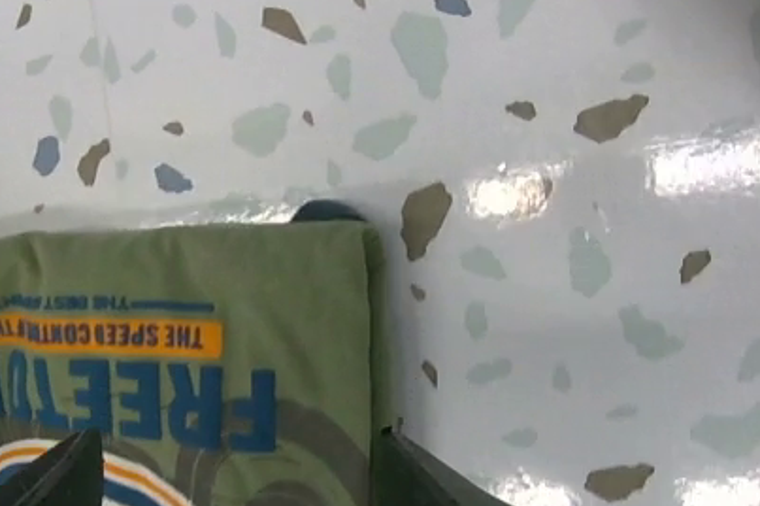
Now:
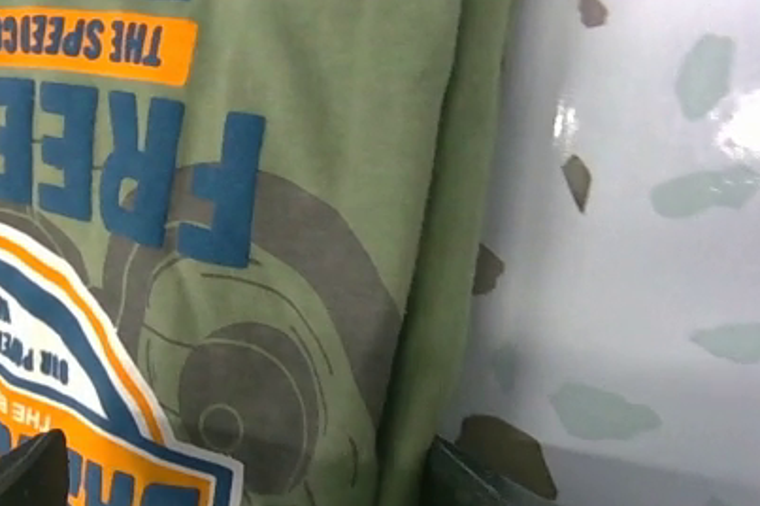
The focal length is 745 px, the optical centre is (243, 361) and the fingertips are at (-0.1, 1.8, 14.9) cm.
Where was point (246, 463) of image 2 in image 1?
out of view
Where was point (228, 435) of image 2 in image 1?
out of view
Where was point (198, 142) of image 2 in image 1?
[234, 387]
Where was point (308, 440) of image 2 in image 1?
out of view
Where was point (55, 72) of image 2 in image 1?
[125, 355]
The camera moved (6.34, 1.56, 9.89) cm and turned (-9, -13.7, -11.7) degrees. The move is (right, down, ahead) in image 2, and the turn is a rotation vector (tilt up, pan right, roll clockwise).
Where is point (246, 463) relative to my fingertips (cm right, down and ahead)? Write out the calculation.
In image 1: out of view, so can't triangulate
Depth ≈ 14.3 cm
Right of the camera = (x − centre x) × depth / focal length = (246 − 243) × 14.3 / 745 = 0.1 cm
Down from the camera = (y − centre y) × depth / focal length = (463 − 361) × 14.3 / 745 = 2.0 cm
From the fingertips = (right, down, depth) − fingertips = (0.1, 2.0, 14.3) − (-0.1, 1.8, 14.9) = (0.2, 0.2, -0.6) cm
Between the fingers? yes
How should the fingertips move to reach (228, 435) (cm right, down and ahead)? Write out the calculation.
In image 1: out of view, so can't triangulate
Depth ≈ 14.4 cm
Right of the camera = (x − centre x) × depth / focal length = (228 − 243) × 14.4 / 745 = -0.3 cm
Down from the camera = (y − centre y) × depth / focal length = (435 − 361) × 14.4 / 745 = 1.4 cm
From the fingertips = (right, down, depth) − fingertips = (-0.3, 1.4, 14.4) − (-0.1, 1.8, 14.9) = (-0.2, -0.4, -0.5) cm
Between the fingers? yes
